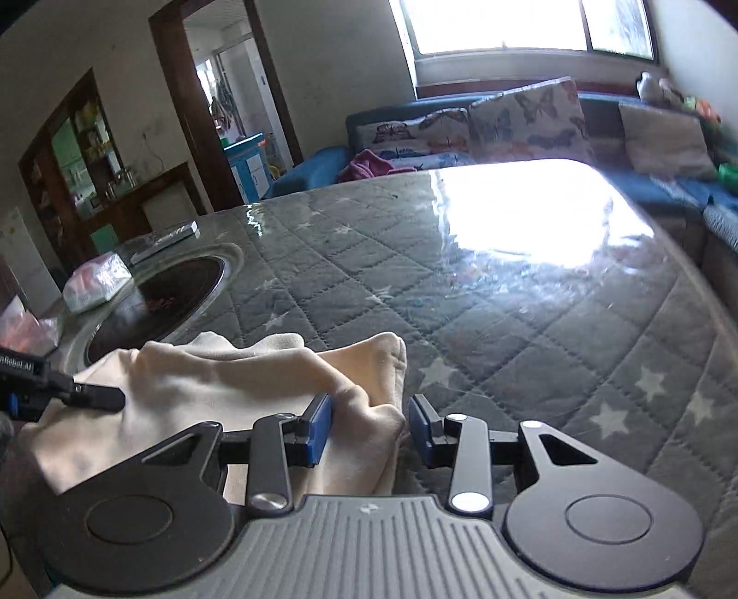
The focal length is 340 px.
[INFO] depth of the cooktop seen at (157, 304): 38.9cm
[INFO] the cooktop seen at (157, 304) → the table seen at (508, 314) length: 41.1cm
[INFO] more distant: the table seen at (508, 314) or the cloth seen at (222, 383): The table
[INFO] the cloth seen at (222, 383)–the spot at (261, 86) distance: 457.1cm
